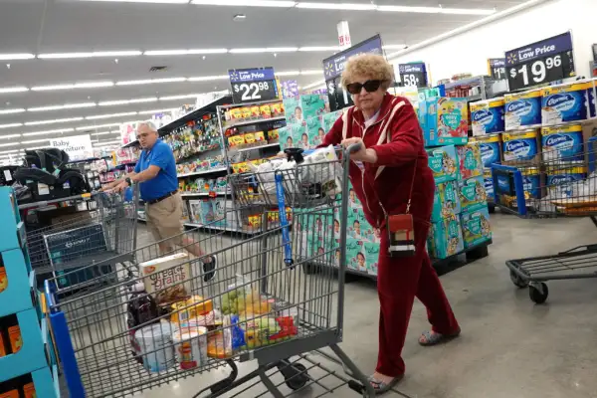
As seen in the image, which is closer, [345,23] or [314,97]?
[314,97]

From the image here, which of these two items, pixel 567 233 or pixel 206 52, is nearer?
pixel 567 233

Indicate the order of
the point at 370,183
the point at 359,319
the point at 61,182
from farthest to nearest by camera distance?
the point at 61,182
the point at 359,319
the point at 370,183

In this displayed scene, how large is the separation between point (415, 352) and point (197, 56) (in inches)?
503

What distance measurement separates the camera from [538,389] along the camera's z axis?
2059mm

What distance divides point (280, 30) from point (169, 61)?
3752 mm

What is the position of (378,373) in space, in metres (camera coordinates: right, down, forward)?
(0.41, 0.90, 2.26)

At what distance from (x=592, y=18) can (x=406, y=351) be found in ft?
47.1

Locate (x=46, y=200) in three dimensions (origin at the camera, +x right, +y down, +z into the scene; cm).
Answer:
(-275, 2, 479)

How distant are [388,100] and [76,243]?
3.30 meters

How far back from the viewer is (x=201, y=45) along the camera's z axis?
1246cm

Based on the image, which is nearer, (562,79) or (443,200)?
(443,200)

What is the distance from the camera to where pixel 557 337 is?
2488 millimetres

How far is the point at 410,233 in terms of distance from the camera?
6.68ft

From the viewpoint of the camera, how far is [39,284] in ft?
15.2

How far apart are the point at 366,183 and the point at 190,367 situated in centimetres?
116

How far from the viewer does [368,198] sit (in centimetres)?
220

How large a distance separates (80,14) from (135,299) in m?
8.91

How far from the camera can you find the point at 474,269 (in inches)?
154

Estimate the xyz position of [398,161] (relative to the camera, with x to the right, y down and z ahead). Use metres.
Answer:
(0.42, -0.16, 1.83)

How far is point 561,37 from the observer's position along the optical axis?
5465mm

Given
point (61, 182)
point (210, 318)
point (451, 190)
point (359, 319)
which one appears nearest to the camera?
point (210, 318)

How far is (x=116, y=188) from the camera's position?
3.58 metres
